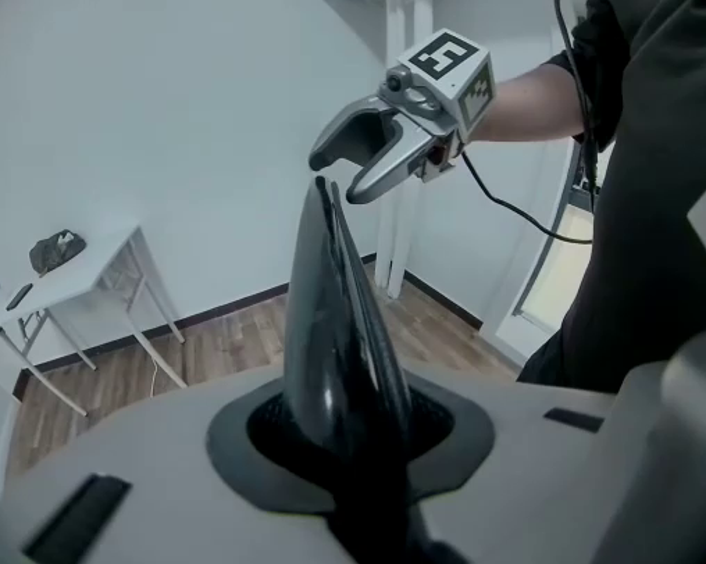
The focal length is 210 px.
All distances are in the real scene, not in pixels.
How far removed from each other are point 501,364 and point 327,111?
1826 mm

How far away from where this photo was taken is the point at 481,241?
1.040 m

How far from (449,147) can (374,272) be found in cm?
156.7

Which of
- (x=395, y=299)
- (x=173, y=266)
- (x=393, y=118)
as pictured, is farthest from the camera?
(x=395, y=299)

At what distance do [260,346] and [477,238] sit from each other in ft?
4.543

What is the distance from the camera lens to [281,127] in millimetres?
948

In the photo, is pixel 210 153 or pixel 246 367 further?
pixel 246 367

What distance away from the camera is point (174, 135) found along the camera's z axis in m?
0.677

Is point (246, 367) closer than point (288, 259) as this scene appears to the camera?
Yes

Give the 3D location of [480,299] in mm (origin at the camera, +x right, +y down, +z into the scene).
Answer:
(765, 118, 1174)

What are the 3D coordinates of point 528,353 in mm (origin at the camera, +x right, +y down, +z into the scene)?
(1004, 436, 1002)

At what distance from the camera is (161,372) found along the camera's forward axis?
928 mm

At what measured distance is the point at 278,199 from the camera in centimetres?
116.9

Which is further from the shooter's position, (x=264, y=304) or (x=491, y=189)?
(x=264, y=304)

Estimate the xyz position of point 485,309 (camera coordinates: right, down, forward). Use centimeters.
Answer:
(79.7, 17.8, 116.3)

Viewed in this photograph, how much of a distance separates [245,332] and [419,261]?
1.280 meters

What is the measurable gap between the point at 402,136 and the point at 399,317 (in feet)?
4.232

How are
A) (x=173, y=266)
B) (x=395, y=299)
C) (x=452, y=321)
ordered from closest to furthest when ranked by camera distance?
(x=173, y=266), (x=452, y=321), (x=395, y=299)

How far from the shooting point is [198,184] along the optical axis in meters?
0.873

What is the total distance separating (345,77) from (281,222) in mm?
1035

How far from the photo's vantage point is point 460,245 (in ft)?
3.804

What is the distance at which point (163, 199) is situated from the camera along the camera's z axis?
804mm

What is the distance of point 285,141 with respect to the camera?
100.2cm
